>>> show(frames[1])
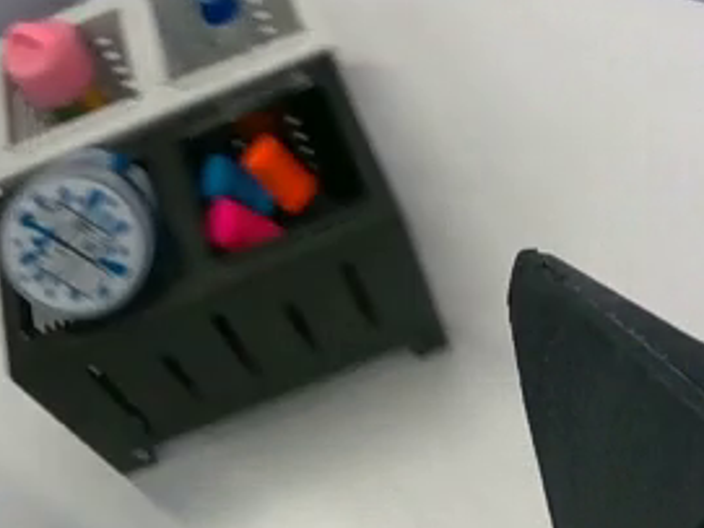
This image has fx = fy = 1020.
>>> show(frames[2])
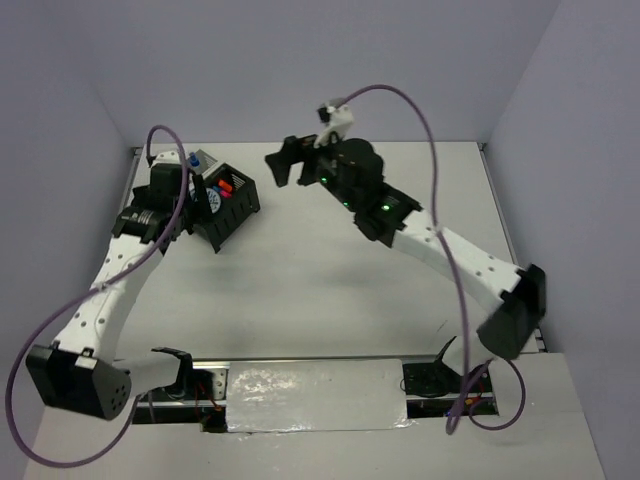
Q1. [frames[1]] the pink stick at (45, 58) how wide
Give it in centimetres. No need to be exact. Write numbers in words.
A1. four centimetres

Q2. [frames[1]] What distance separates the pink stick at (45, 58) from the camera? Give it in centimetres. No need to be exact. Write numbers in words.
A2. fifty-three centimetres

